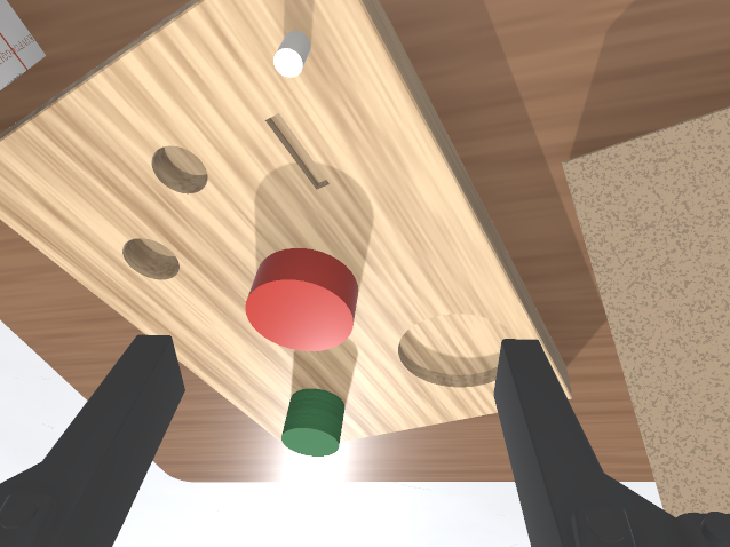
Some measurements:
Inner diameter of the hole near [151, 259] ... 2 cm
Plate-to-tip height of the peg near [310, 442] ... 2 cm
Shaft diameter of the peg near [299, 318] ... 4 cm
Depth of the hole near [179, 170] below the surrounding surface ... 1 cm
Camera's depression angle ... 45 deg
